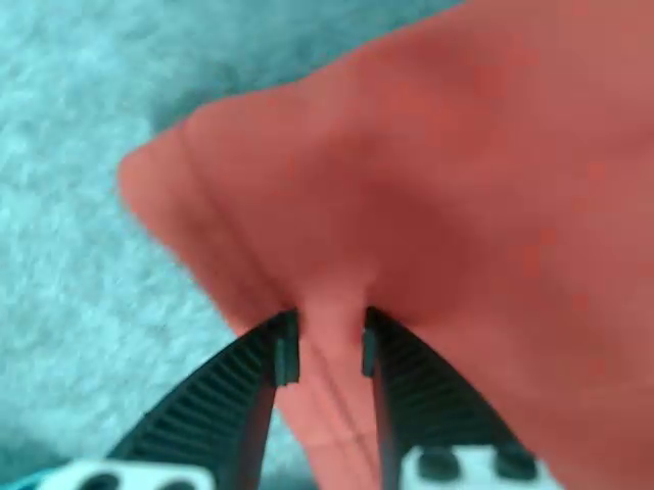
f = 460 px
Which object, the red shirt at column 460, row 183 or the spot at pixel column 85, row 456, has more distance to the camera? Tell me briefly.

That would be the spot at pixel column 85, row 456.

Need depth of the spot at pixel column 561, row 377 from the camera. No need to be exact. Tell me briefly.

About 5 inches from the camera.

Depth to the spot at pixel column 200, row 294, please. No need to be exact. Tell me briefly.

That's 5 inches.

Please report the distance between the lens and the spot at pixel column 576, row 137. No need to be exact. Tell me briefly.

Roughly 4 inches from the viewpoint.

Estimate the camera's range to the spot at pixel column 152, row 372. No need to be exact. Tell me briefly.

Approximately 5 inches.

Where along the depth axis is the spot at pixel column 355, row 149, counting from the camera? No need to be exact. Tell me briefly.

Depth: 4 inches.

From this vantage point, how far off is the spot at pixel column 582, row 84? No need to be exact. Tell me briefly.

About 4 inches.

